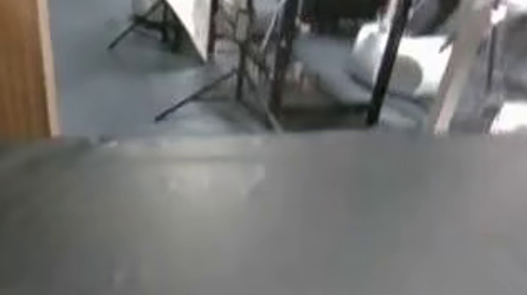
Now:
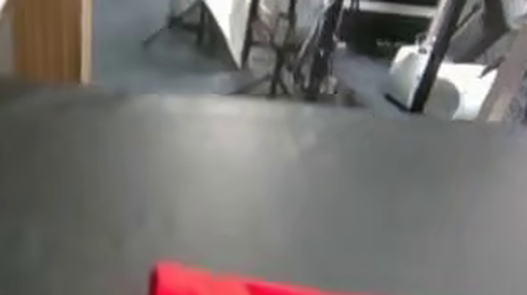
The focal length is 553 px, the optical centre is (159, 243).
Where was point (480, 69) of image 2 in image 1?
[439, 43]
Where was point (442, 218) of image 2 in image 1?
[382, 238]
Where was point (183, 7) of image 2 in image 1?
[146, 6]
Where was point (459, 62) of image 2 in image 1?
[418, 36]
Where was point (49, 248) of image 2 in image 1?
out of view
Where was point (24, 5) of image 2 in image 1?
out of view
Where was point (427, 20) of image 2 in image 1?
out of view
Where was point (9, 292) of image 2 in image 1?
out of view
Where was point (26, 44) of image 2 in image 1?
out of view
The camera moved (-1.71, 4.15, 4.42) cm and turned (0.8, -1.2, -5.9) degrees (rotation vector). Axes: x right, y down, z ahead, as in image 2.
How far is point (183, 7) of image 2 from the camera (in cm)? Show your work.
Match in image 1: (146, 6)
Lens distortion: small
Without the rotation = (146, 6) rotated by (-0.8, 1.2, 5.9) degrees = (182, 16)
Shift in y = 16 − 7 = 9 px, too small to triangulate
Depth by eye ≈ 353.2 cm
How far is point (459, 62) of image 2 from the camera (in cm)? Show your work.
Match in image 1: (418, 36)
Lens distortion: small
Without the rotation = (418, 36) rotated by (-0.8, 1.2, 5.9) degrees = (451, 71)
Shift in y = 71 − 62 = 9 px, too small to triangulate
Depth by eye ≈ 276.1 cm
